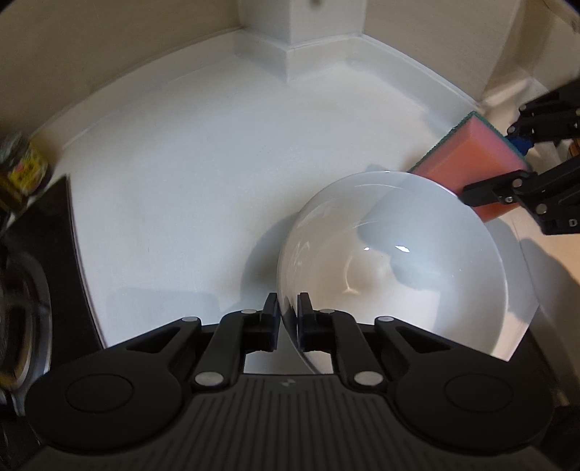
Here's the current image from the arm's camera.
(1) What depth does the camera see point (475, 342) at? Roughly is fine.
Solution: 14 cm.
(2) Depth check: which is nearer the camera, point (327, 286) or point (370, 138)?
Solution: Point (327, 286).
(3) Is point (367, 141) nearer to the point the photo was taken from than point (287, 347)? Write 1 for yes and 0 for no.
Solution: 0
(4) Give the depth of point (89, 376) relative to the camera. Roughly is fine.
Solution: 5 cm.
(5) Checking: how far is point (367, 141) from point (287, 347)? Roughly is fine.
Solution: 26 cm.
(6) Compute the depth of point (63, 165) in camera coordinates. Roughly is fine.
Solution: 32 cm.
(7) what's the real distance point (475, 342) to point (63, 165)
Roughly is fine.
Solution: 57 cm.
